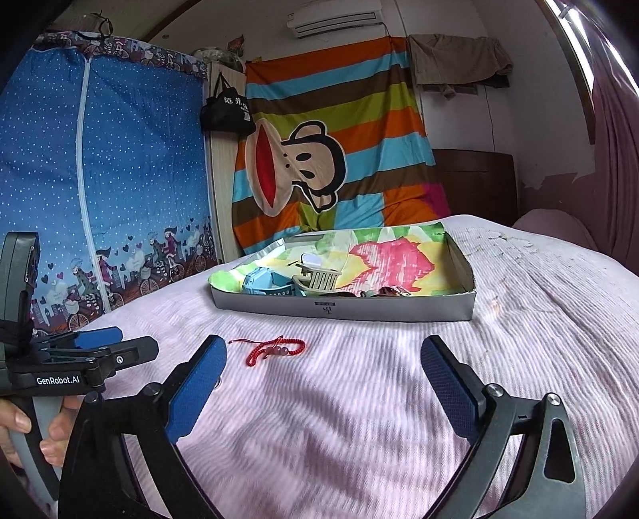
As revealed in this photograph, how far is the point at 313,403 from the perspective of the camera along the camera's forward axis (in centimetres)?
17.2

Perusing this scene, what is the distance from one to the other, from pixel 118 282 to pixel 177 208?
1.507ft

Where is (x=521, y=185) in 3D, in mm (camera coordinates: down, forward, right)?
(-592, 1229, 1419)

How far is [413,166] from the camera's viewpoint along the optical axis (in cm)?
134.1

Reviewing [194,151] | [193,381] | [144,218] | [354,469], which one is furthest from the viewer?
[194,151]

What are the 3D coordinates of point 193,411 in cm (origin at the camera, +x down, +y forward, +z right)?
(5.1, 6.8, -4.6)

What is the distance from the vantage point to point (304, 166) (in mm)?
1489

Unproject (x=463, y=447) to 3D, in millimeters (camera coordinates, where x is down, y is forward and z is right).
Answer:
(113, 105, 90)

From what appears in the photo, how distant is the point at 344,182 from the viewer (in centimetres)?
146.3

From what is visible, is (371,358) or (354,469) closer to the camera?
(354,469)

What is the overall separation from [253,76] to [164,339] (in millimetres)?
1967

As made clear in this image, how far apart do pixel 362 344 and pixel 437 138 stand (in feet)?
5.576

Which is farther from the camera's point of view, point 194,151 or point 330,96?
point 330,96

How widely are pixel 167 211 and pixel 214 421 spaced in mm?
1061

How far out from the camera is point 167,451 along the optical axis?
3.9cm

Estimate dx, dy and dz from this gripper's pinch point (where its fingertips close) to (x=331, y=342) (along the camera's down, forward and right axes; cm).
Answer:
(3.4, 10.2, 0.9)

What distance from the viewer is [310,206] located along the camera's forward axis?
141.9 cm

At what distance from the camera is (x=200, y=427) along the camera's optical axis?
158mm

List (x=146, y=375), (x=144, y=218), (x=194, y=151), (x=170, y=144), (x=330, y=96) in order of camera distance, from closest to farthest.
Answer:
(x=146, y=375)
(x=144, y=218)
(x=170, y=144)
(x=194, y=151)
(x=330, y=96)

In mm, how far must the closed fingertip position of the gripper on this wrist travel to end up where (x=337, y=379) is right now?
82

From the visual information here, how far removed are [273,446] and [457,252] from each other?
344 mm

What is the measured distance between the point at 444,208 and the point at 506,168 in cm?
62.8

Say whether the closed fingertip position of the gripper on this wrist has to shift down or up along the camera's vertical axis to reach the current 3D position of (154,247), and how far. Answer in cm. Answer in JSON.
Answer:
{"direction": "up", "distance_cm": 12.9}

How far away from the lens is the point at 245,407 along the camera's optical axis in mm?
181

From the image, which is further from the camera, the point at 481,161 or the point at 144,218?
the point at 481,161

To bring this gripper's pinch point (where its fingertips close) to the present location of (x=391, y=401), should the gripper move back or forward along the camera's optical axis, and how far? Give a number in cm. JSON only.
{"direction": "forward", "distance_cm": 2.8}

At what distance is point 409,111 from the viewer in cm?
130.8
